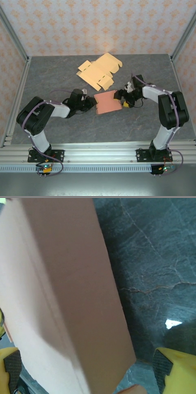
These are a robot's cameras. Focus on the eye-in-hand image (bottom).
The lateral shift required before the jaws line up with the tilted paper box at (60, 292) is 1 cm to the left.
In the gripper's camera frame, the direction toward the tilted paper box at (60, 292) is up.
